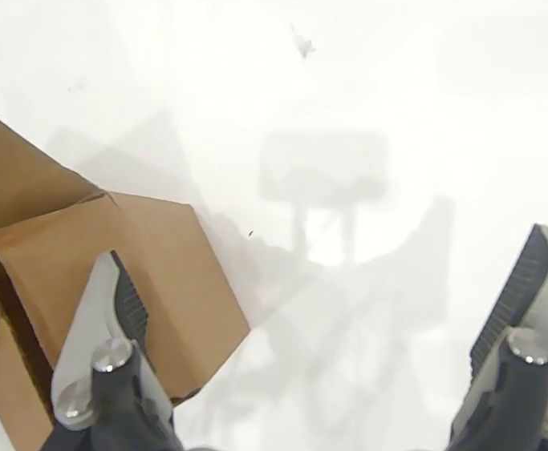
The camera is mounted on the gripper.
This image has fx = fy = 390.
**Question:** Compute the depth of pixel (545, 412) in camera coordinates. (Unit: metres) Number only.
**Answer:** 0.067

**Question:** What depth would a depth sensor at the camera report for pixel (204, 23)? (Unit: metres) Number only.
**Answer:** 0.214

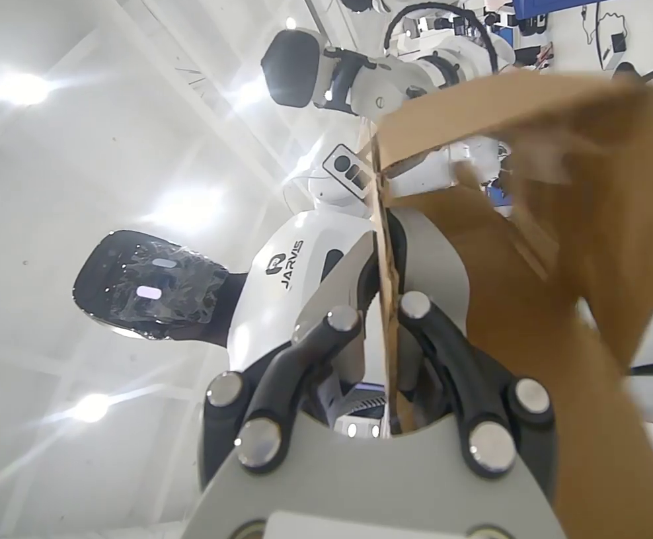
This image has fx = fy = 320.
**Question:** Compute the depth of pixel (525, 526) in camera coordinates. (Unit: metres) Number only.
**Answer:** 0.048

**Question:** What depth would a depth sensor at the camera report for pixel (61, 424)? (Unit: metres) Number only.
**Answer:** 3.270

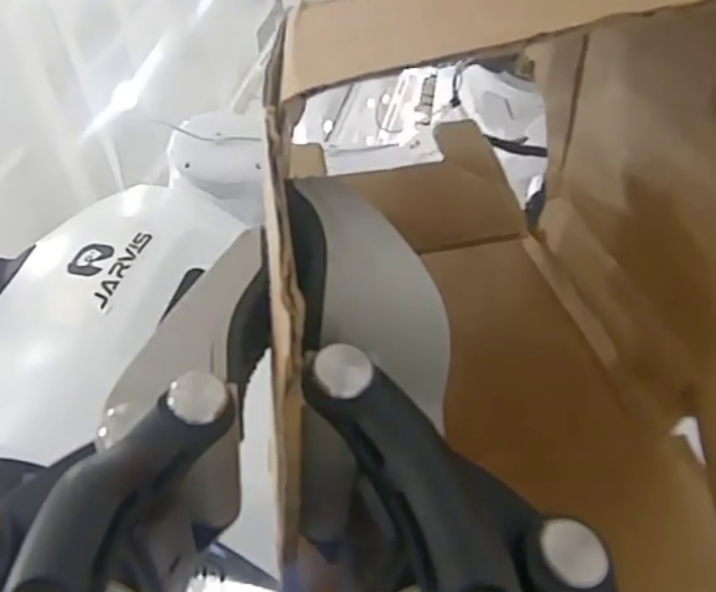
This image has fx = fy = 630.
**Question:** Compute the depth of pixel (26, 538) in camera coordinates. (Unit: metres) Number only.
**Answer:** 0.069

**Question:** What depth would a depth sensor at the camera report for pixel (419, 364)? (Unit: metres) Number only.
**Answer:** 0.099

